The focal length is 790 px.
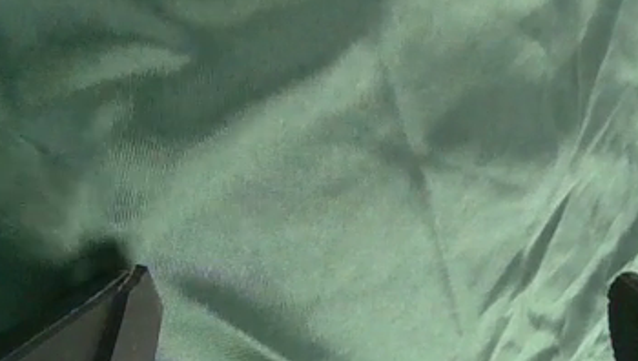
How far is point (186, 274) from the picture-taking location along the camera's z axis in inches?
6.39

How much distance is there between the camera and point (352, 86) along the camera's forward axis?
0.18 m

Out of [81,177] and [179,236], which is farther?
[179,236]

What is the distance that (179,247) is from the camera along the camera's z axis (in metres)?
0.16

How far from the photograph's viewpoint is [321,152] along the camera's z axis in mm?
181

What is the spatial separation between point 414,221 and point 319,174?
0.165 ft

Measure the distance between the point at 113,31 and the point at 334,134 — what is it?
0.216 ft

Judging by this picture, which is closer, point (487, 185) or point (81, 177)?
point (81, 177)

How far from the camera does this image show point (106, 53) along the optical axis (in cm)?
12.9

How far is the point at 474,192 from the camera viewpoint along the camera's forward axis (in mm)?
243

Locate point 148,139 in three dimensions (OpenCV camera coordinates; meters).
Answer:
(-0.030, -0.007, 0.142)

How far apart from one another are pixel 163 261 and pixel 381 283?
0.08 meters

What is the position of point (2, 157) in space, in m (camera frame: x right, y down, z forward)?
(-0.047, -0.003, 0.121)

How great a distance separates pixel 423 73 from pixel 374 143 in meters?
0.02

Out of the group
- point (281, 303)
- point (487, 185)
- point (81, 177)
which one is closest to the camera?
point (81, 177)

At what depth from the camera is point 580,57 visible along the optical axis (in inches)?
10.43

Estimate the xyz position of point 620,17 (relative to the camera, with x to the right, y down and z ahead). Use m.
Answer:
(0.111, -0.060, 0.280)

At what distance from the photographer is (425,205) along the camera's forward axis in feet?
0.74

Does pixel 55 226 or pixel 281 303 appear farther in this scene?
pixel 281 303

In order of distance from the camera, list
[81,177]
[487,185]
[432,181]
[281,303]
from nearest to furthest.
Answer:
1. [81,177]
2. [281,303]
3. [432,181]
4. [487,185]

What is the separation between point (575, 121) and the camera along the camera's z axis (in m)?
0.28

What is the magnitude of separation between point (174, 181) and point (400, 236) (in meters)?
0.09

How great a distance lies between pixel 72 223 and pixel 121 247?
0.51 inches
